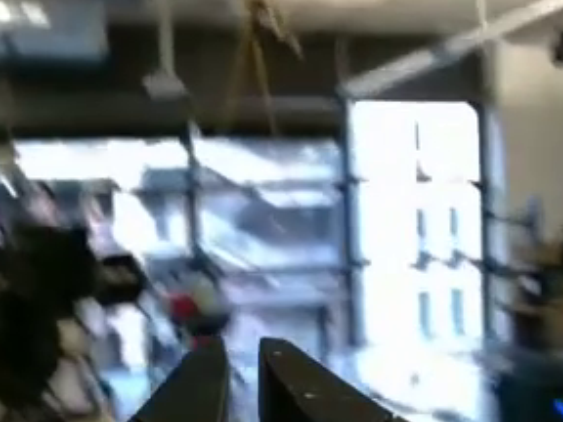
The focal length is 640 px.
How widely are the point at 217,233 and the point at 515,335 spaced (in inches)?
84.53

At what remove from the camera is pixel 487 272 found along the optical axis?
513.7 centimetres

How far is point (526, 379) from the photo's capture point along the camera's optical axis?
3431 millimetres

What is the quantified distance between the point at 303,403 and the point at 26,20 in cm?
462.3

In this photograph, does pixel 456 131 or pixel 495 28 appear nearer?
pixel 495 28

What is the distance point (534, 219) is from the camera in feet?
16.019

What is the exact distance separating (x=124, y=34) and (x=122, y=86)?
38.9 cm

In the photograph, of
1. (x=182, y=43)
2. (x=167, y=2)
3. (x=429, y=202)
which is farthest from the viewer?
(x=429, y=202)

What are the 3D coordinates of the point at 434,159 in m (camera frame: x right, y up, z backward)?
(1.179, 0.396, -5.242)

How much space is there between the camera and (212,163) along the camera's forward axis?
484.3 cm

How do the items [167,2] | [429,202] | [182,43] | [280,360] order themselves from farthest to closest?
[429,202], [182,43], [167,2], [280,360]

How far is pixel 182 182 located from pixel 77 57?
1.195 meters

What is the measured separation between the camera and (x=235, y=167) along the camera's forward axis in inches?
192.76

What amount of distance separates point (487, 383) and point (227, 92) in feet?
8.981

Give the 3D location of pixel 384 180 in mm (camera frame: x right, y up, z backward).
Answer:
(783, 229, -5180)

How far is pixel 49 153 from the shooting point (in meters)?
4.502

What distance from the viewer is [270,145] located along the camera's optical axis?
4982mm

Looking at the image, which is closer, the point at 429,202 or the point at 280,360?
the point at 280,360

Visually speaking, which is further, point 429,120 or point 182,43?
point 429,120

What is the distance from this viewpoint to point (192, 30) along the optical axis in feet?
16.027

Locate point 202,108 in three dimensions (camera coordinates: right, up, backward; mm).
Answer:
(-614, 774, -4856)

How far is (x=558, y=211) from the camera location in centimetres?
487.3

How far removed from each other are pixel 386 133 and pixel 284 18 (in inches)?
47.02
